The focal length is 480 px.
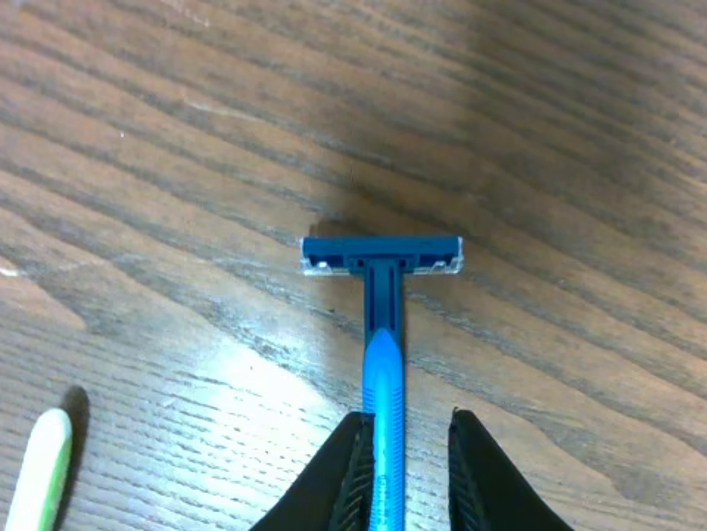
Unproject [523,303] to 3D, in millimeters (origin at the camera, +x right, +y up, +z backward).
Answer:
(49, -11, -133)

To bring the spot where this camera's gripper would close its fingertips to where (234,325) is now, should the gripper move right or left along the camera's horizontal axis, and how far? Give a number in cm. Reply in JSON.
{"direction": "left", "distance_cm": 4.1}

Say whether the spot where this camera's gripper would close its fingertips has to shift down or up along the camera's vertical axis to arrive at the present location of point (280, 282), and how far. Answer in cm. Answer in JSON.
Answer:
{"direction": "up", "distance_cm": 2.9}

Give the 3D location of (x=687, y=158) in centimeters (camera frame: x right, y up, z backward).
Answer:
(9.5, 3.0, -12.6)

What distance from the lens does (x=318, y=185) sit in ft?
0.438

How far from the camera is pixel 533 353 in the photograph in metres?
0.135

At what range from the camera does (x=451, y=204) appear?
0.132 metres

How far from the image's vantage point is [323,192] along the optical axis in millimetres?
134

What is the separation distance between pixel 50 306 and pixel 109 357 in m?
0.021

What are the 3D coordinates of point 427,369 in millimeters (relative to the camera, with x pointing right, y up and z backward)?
(22, -30, -137)

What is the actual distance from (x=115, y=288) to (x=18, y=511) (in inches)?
2.58

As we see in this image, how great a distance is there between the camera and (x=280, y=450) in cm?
14.2

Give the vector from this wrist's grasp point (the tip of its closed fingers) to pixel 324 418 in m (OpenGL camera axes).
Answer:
(-0.016, -0.010, -0.045)

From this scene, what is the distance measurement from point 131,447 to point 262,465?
38 millimetres

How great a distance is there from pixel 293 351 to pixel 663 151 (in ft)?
0.391

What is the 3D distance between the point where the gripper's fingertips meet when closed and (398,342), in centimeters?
3.1

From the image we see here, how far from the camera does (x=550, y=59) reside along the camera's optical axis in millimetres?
126

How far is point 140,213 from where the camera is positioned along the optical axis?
0.137 meters

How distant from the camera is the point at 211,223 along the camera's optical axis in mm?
136

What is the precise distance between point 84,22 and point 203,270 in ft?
0.237

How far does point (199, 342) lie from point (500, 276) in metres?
0.087

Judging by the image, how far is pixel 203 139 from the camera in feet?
0.440
